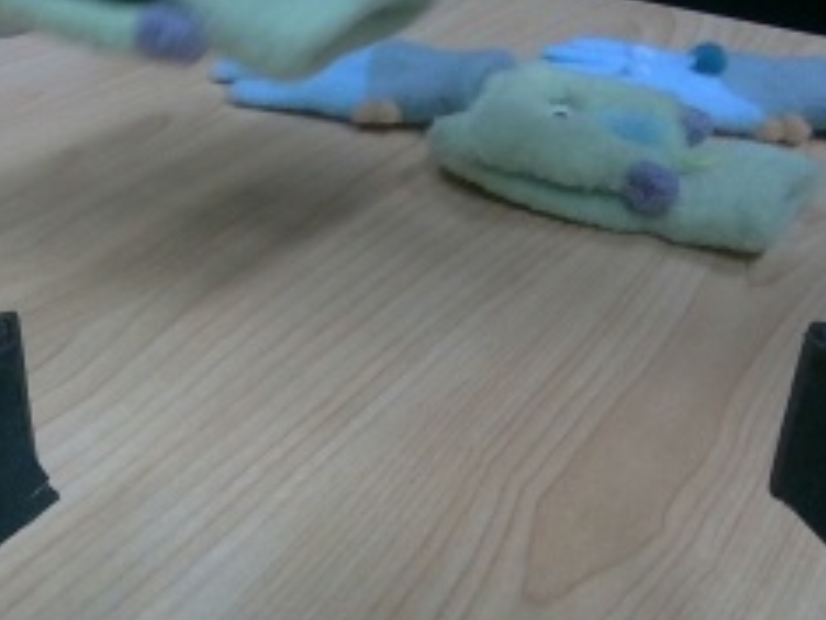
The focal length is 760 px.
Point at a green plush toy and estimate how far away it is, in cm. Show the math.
Location: (582, 145)
Edge pixels: (449, 116), (806, 201)
Size in the image = √((806 - 449)² + (201 - 116)²) = 367 px
Physical size ≈ 11.4 cm
Depth = focal length · physical size / size in the image = 760 · 11.4 / 367 = 23.6 cm
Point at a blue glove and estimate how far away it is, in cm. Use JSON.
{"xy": [400, 82], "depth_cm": 30.3}
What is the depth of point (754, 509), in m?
0.155
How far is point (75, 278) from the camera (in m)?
0.223
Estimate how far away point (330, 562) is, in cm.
14.7
